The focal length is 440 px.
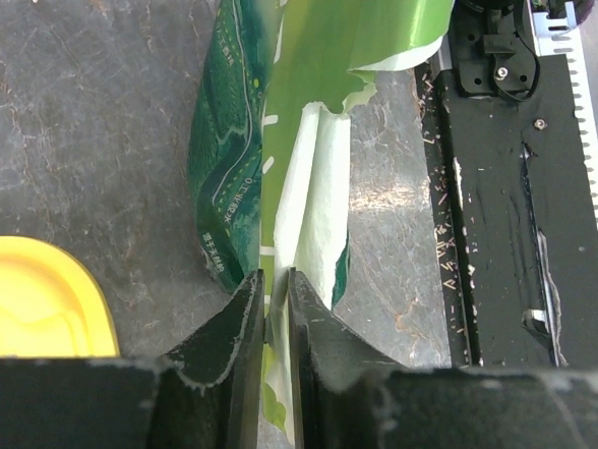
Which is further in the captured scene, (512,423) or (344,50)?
(344,50)

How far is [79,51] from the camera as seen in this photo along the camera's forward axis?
1.212ft

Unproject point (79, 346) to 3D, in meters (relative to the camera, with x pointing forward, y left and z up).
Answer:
(0.254, 0.130, -0.073)

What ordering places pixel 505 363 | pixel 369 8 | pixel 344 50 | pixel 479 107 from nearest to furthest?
pixel 369 8 → pixel 344 50 → pixel 505 363 → pixel 479 107

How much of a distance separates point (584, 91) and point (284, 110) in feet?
1.163

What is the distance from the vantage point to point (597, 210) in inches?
14.92

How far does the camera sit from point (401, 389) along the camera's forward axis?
1.35 inches

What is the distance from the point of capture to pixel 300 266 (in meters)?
0.146

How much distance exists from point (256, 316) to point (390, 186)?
0.906ft

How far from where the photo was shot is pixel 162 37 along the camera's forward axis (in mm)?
376

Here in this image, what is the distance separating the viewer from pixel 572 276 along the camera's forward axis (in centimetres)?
36.9

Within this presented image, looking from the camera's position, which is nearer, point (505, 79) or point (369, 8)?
point (369, 8)

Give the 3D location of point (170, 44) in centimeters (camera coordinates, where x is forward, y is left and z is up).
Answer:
(37.5, 11.2, 15.6)

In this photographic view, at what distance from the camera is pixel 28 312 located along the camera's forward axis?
245mm

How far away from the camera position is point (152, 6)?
0.378m

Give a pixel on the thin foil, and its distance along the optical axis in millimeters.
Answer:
(236,165), 231 millimeters

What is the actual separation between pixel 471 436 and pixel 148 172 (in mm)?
361

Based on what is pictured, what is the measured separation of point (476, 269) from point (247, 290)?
293mm
